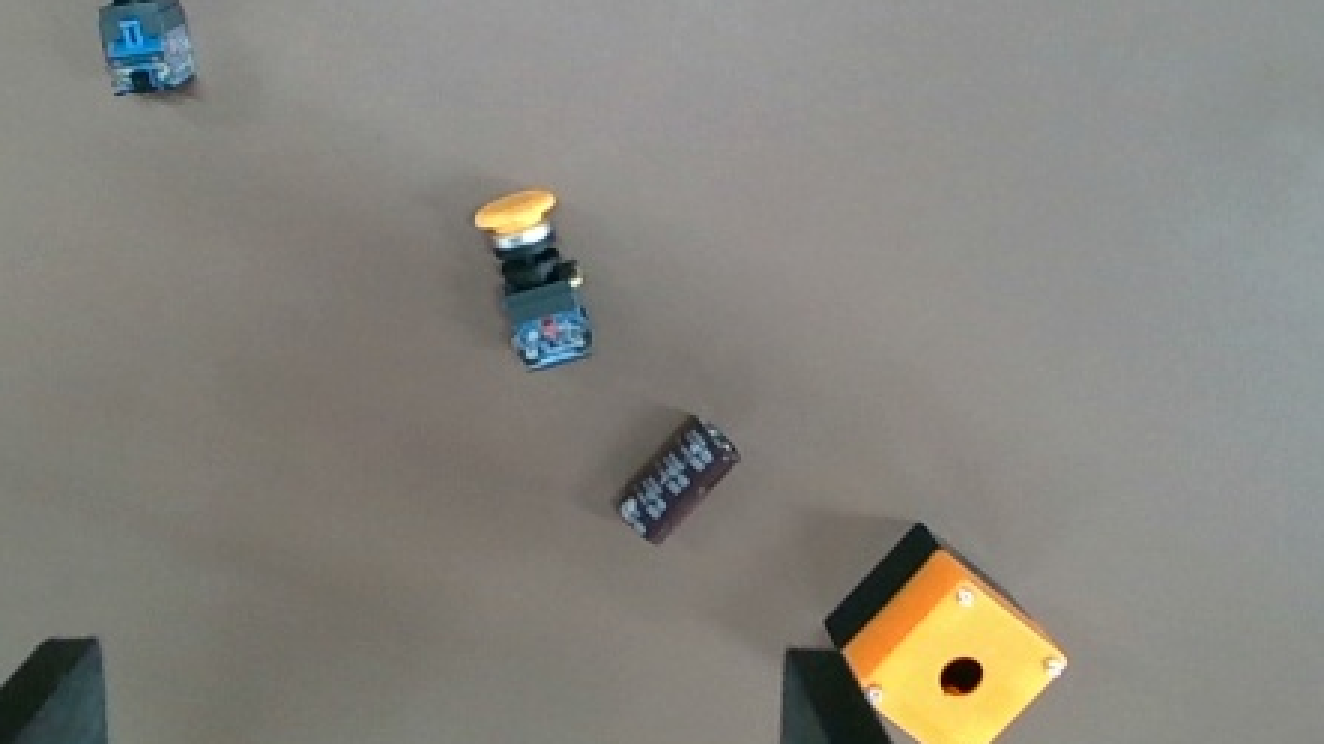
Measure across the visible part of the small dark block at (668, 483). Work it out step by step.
Physical size ≈ 6.5 cm
Endpoints: (629, 523), (722, 430)
Size in the image = √((722 - 629)² + (523 - 430)²) = 132 px
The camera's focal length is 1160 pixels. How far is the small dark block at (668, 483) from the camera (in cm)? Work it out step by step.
Depth = focal length × physical size / size in the image = 1160 × 6.5 / 132 = 57.1 cm
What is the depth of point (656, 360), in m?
0.580
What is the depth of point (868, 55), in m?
0.548
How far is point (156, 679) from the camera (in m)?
0.615
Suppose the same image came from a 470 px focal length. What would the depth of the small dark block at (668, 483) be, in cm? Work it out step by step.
Depth = focal length × physical size / size in the image = 470 × 6.5 / 132 = 23.1 cm
